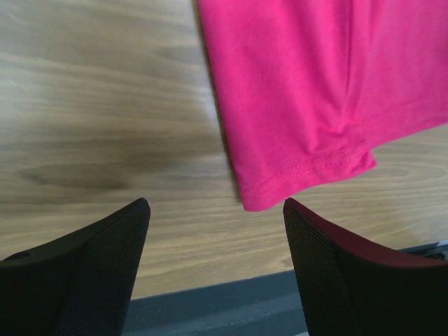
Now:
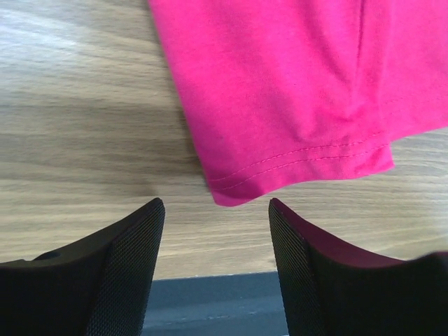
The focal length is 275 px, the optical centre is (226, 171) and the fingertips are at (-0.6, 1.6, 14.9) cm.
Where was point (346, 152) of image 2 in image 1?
[345, 158]
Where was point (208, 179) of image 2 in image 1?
[242, 190]
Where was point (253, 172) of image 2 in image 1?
[275, 181]
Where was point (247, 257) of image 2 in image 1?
[264, 260]
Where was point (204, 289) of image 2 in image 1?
[227, 295]
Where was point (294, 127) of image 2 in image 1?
[305, 143]
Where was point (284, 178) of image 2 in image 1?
[298, 185]
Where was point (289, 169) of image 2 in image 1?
[302, 177]
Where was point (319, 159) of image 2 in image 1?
[324, 166]
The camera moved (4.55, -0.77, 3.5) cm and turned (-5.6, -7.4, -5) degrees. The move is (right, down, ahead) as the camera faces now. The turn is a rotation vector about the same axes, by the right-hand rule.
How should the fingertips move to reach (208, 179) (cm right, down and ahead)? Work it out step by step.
In image 1: (242, 190)
Lens distortion: small
Corrected for the turn = (242, 190) rotated by (5.6, 7.4, 5) degrees = (277, 166)
Parallax in x = 277 - 208 = 69 px
Pixels from centre = 277 - 226 = 51 px
Depth = (focal length * move right - pixels from centre * move ahead) / parallax = (275 * 4.55 - 51 * 3.5) / 69 = (1251.25 - 178.5) / 69 = 1072.75 / 69 = 15.5 cm
Right of the camera = (x - centre x) * depth / focal length = (208 - 226) * 15.5 / 275 = -1.0 cm
Down from the camera = (y - centre y) * depth / focal length = (179 - 171) * 15.5 / 275 = 0.5 cm
Offset = (right, down, depth) - fingertips = (-1.0, 0.5, 15.5) - (-0.6, 1.6, 14.9) = (-0.4, -1.1, 0.6) cm
Would the fingertips close on that exact spot? maybe
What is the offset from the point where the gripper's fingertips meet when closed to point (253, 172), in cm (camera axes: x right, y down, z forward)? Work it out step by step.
In image 1: (275, 181)
Lens distortion: small
Corrected for the turn = (275, 181) rotated by (5.6, 7.4, 5) degrees = (313, 160)
Parallax in x = 313 - 253 = 60 px
Pixels from centre = 313 - 226 = 87 px
Depth = (focal length * move right - pixels from centre * move ahead) / parallax = (275 * 4.55 - 87 * 3.5) / 60 = (1251.25 - 304.5) / 60 = 946.75 / 60 = 15.8 cm
Right of the camera = (x - centre x) * depth / focal length = (253 - 226) * 15.8 / 275 = 1.6 cm
Down from the camera = (y - centre y) * depth / focal length = (172 - 171) * 15.8 / 275 = 0.1 cm
Offset = (right, down, depth) - fingertips = (1.6, 0.1, 15.8) - (-0.6, 1.6, 14.9) = (2.2, -1.5, 0.9) cm
Would the fingertips close on that exact spot? no
